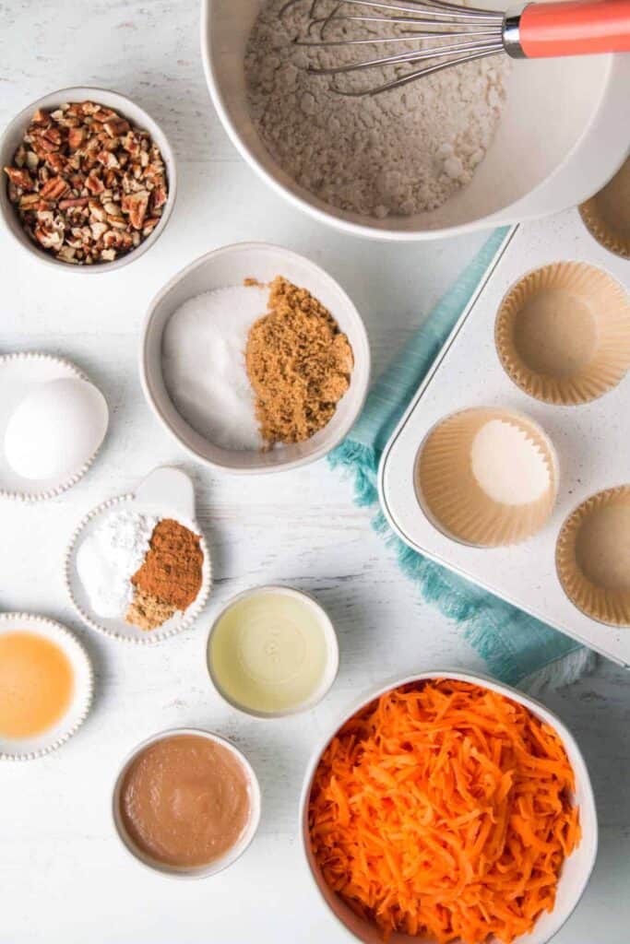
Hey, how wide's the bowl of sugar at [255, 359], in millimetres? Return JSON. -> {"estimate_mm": 117}
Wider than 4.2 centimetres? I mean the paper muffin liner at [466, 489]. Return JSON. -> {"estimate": true}
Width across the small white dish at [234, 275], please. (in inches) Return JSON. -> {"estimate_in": 4.5}
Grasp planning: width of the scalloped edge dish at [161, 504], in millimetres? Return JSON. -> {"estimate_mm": 75}
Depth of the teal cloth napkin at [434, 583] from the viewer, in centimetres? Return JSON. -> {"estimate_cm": 73.1}
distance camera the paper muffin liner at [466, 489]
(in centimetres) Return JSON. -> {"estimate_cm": 68.3}
